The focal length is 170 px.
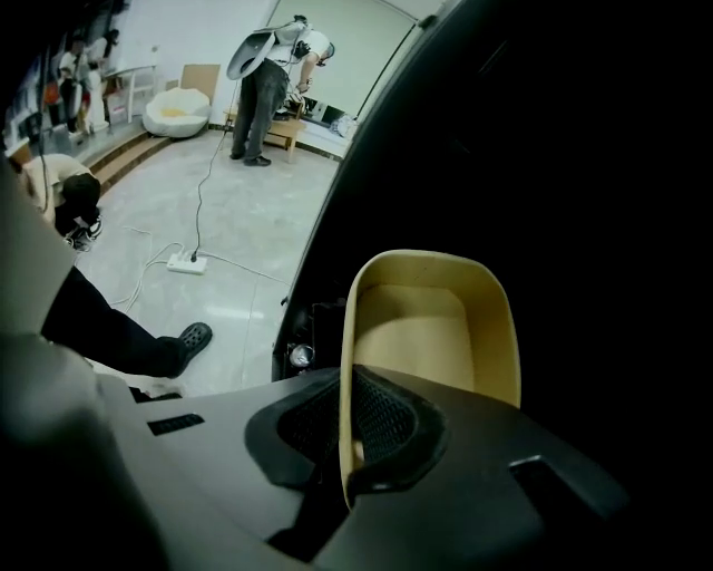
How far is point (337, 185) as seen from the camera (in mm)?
125

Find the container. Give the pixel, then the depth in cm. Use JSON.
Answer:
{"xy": [431, 325], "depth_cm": 14.2}

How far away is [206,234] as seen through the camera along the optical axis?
2.762 ft

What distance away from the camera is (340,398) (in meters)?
0.09

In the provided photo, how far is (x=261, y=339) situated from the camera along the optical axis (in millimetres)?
725

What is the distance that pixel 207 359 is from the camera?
55.7cm

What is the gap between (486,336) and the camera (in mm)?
132

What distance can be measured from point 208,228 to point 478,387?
4.576 ft

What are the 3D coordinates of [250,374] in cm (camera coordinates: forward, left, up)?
(62.3, 46.9, -40.6)

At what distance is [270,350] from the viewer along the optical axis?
28.32 inches

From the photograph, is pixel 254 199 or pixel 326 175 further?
pixel 326 175

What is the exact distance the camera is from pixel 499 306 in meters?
0.12

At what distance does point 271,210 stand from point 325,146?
1921 millimetres

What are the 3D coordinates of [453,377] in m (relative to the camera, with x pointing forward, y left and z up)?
(0.132, -0.092, -0.089)

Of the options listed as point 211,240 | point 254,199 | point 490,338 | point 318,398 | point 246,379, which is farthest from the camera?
point 254,199

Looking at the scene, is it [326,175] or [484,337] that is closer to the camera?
[484,337]

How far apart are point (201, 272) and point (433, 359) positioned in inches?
42.38

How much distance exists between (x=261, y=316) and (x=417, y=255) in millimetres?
864
